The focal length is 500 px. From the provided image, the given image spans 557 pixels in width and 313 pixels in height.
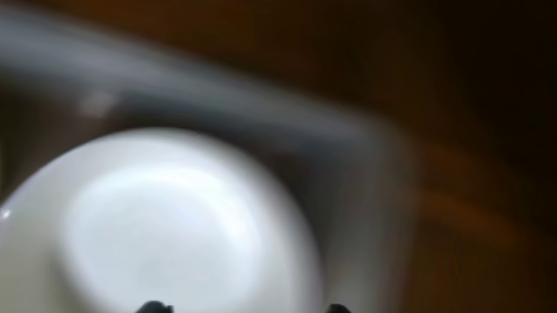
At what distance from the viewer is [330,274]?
0.866ft

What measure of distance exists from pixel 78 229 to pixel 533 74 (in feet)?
0.84

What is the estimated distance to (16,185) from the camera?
0.24 m

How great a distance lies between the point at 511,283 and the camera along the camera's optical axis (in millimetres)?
280

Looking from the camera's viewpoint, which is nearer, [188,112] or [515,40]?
[188,112]

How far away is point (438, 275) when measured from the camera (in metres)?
0.27

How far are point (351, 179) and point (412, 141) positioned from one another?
0.04m

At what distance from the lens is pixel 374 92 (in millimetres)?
267

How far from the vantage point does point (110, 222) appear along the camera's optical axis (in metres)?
0.24

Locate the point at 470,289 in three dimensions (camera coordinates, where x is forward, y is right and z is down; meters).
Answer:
(0.277, 0.104, 0.072)

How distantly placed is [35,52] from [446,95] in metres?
0.21

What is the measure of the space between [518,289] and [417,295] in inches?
2.27

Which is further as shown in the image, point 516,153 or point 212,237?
point 516,153

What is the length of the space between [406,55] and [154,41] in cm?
13.2

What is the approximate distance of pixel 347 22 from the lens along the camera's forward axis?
264 mm

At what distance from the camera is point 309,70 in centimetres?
26.1

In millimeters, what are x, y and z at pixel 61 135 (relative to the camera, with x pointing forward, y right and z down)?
(240, -108, -11)

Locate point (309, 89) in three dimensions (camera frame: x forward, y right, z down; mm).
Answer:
(261, 15, -35)

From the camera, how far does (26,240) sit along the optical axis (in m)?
0.23

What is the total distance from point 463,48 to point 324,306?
0.16m

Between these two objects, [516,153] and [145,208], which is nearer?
[145,208]
